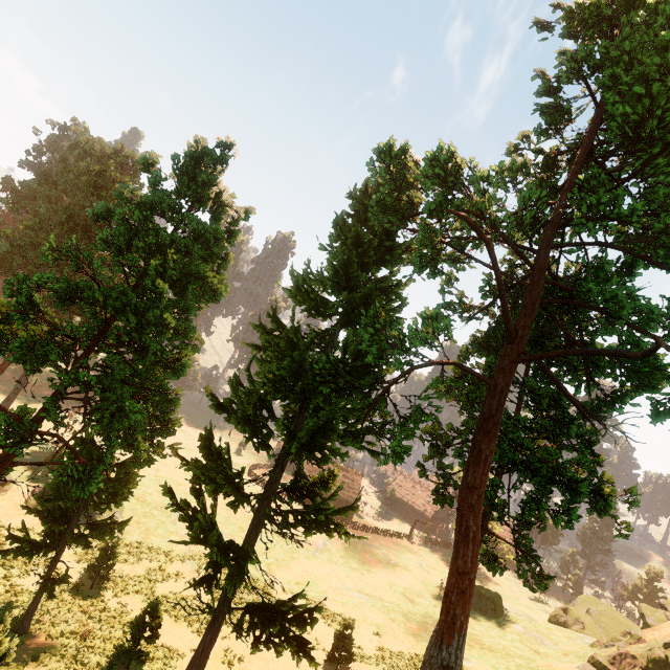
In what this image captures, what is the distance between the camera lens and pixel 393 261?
63.3 ft

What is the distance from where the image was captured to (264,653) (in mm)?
23156

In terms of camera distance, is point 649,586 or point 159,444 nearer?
point 159,444

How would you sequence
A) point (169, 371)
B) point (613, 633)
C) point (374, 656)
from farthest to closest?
1. point (613, 633)
2. point (374, 656)
3. point (169, 371)

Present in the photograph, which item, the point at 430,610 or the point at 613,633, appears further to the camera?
the point at 613,633

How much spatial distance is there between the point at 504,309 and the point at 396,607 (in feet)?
124

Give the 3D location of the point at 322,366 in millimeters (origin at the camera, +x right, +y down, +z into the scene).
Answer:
(-535, 1419, 14891)

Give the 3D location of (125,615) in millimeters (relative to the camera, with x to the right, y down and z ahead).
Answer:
(-13941, 18600, 22250)

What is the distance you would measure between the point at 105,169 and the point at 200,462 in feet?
97.8

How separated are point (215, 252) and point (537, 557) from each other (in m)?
26.1

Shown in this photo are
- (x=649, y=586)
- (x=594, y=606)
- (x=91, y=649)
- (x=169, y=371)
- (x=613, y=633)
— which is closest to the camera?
(x=169, y=371)

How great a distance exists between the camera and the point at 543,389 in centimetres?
1748

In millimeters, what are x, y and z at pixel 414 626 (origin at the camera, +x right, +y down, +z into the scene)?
(7631, 28149, 32344)

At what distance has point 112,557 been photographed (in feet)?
78.1

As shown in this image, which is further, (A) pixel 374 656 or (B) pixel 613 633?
(B) pixel 613 633

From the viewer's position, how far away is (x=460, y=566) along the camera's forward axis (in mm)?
10633

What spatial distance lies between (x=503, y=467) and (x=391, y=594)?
29.5 metres

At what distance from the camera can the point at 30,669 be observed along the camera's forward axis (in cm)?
1622

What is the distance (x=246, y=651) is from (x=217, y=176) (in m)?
29.6

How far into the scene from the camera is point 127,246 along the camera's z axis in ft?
41.0

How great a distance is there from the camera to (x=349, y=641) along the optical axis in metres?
23.0

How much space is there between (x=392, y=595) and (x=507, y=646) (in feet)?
38.7

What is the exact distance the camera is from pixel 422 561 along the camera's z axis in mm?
51562
